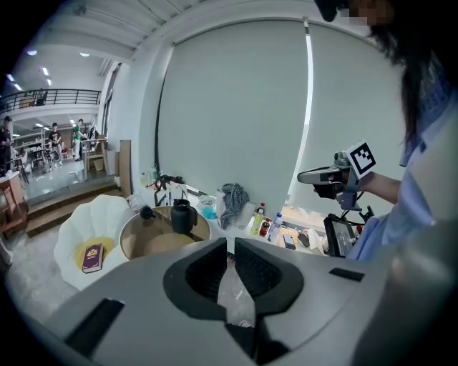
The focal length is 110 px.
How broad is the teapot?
0.158 meters.
